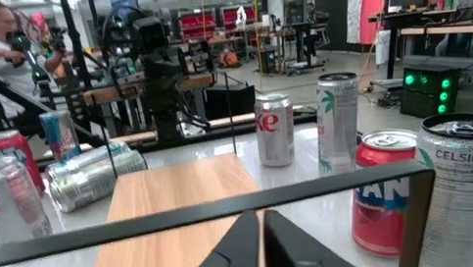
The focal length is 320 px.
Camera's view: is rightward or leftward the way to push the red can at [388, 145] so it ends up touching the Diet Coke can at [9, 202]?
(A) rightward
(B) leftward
B
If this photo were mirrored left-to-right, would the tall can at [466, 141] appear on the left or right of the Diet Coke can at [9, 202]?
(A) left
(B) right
A
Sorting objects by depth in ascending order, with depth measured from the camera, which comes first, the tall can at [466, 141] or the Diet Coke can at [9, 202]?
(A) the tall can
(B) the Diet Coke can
A
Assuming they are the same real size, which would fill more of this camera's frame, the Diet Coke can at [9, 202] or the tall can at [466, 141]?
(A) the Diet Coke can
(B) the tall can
B
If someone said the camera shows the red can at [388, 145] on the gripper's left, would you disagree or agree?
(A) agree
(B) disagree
B
